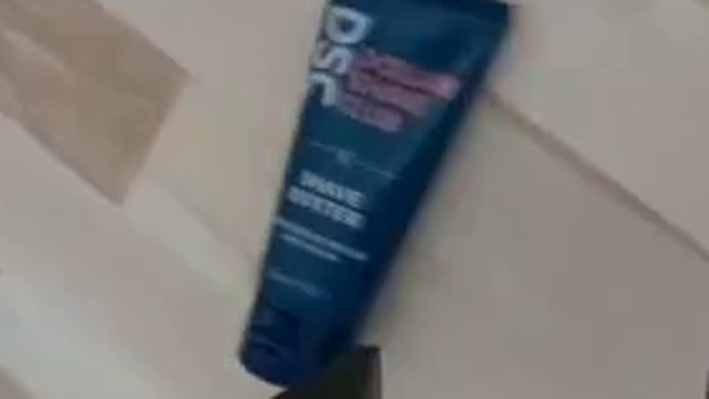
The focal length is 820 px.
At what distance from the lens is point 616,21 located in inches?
7.18

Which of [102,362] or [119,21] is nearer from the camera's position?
[119,21]

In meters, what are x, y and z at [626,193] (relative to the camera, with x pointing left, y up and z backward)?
(-0.065, 0.002, -0.188)

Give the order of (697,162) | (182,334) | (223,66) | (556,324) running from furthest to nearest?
(182,334) → (223,66) → (556,324) → (697,162)

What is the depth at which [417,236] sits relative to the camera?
0.21 m

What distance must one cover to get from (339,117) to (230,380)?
9.1cm

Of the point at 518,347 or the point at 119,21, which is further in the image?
the point at 119,21

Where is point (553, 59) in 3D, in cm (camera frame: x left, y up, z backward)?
(-4.7, 3.3, -19.0)

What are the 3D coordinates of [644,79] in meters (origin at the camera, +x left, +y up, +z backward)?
(-0.066, 0.027, -0.182)

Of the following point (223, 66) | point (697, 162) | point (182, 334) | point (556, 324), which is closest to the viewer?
point (697, 162)

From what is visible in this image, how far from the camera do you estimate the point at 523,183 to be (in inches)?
7.78

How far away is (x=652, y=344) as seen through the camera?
19.2cm

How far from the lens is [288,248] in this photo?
7.80 inches

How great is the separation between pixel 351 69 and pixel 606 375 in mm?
98

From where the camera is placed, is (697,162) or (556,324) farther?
(556,324)

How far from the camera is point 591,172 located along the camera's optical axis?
0.19 meters

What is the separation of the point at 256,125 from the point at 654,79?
0.339 ft

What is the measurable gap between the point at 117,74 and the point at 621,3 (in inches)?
5.41

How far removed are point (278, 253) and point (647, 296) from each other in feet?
0.29

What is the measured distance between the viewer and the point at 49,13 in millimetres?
244

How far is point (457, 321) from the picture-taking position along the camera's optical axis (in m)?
0.21

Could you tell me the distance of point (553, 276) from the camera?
19.9cm

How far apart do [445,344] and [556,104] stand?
0.226 feet
